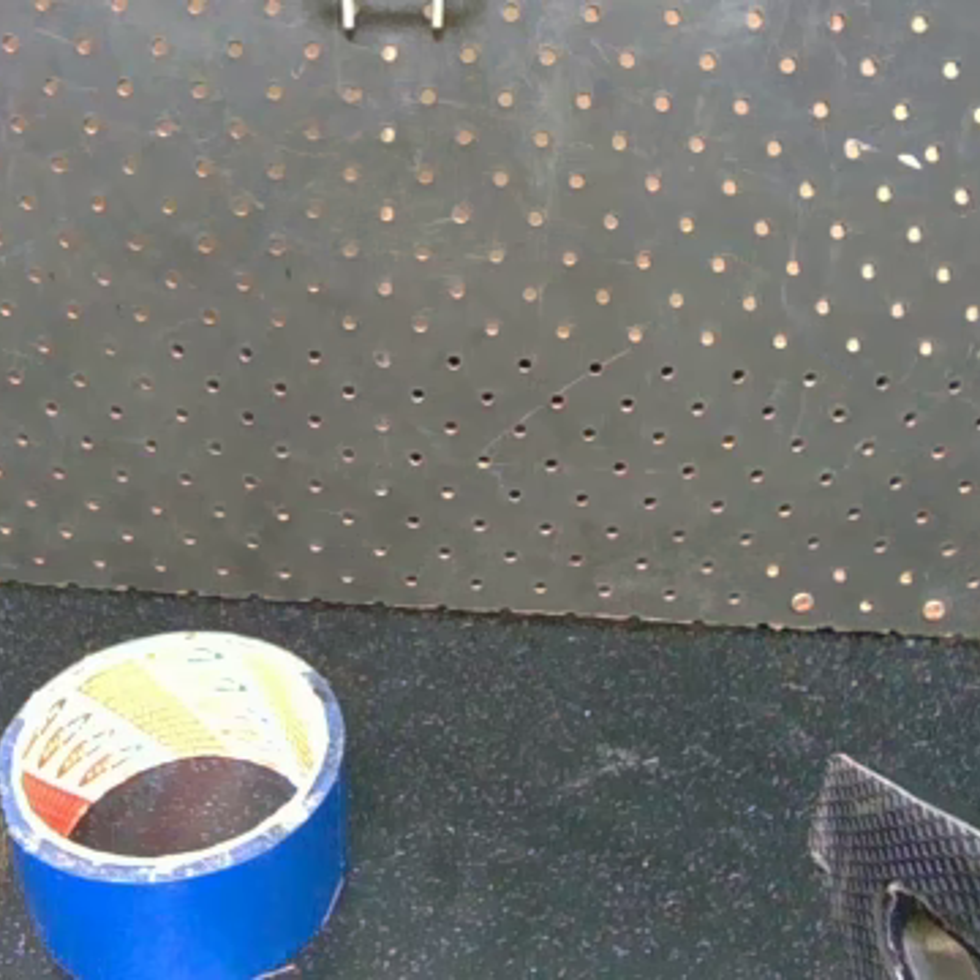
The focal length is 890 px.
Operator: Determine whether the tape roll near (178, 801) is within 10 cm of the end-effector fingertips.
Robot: No.
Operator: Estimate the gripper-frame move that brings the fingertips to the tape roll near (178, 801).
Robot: Left 7.7 cm, then down 14.4 cm, then forward 12.8 cm.
